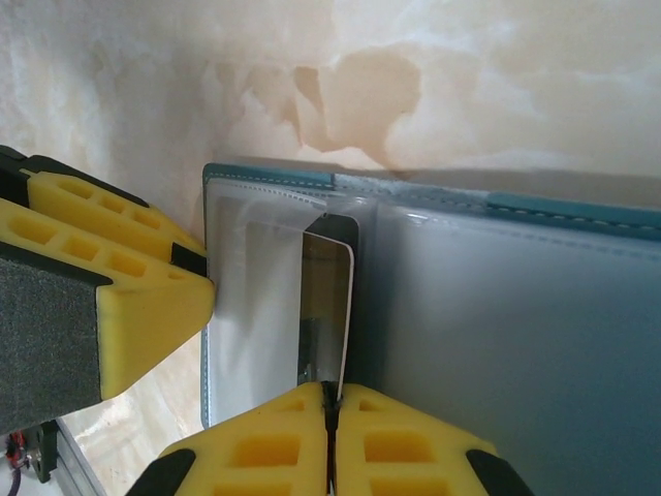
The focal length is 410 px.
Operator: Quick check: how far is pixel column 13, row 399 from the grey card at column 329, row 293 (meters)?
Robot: 0.083 m
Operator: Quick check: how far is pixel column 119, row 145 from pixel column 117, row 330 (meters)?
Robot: 0.116 m
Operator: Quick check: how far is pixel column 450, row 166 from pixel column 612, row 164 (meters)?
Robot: 0.030 m
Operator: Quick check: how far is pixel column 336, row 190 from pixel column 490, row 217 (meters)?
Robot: 0.041 m
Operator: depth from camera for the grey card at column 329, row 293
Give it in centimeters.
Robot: 10.3 cm
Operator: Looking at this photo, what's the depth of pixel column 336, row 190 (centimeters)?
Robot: 10.7 cm
